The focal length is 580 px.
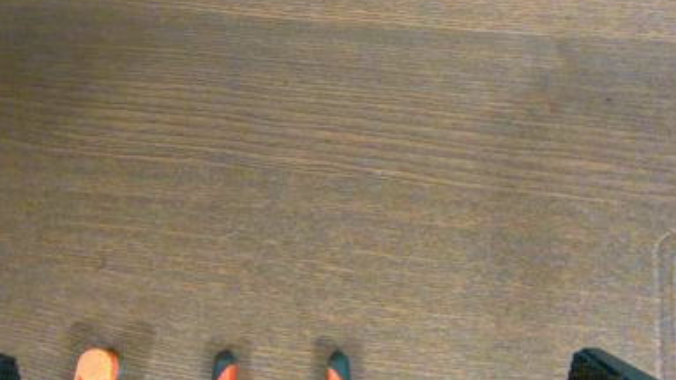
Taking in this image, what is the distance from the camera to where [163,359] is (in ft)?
1.042

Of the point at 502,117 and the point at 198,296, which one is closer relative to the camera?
the point at 198,296

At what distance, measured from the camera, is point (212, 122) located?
359 millimetres

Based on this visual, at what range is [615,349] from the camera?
310 mm

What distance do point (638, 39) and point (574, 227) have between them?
12.9cm

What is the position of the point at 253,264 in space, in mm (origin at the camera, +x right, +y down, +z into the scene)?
(-50, 43, 331)

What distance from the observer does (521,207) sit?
1.097 feet

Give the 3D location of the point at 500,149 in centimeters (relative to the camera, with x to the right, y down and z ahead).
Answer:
(9.5, -2.4, 34.5)

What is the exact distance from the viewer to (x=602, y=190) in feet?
1.099

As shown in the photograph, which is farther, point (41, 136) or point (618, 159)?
point (41, 136)

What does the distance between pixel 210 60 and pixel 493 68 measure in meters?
0.180

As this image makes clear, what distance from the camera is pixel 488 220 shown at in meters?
0.333

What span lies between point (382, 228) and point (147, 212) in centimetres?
14.2

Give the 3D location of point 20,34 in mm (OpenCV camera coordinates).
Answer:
(-224, -110, 386)

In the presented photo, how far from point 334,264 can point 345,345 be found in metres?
0.045

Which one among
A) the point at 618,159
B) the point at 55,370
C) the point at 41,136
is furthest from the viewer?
the point at 41,136

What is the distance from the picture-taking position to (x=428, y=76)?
361 millimetres

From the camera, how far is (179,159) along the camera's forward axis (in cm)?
35.3

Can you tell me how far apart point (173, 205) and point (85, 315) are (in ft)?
0.267

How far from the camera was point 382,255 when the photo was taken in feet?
1.081

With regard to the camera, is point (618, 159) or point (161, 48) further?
point (161, 48)

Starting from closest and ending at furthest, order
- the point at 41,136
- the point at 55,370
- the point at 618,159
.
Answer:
the point at 55,370 < the point at 618,159 < the point at 41,136

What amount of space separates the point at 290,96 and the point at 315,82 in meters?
0.018
